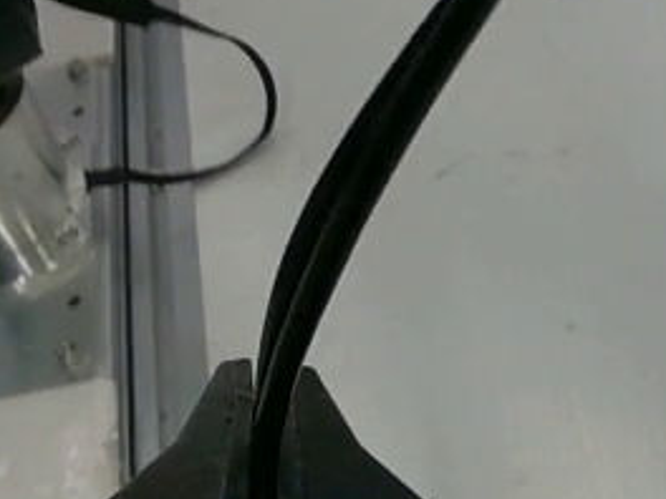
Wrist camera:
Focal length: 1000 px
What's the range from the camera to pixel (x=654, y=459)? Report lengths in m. 0.36 meters.
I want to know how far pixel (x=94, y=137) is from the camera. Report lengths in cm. 49 centimeters.
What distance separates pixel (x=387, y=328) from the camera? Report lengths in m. 0.41 meters.
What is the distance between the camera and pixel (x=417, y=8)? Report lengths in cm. 53 centimeters.
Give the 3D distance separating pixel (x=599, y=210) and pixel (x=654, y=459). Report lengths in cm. 12 centimeters.
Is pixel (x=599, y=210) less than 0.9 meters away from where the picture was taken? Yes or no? Yes.
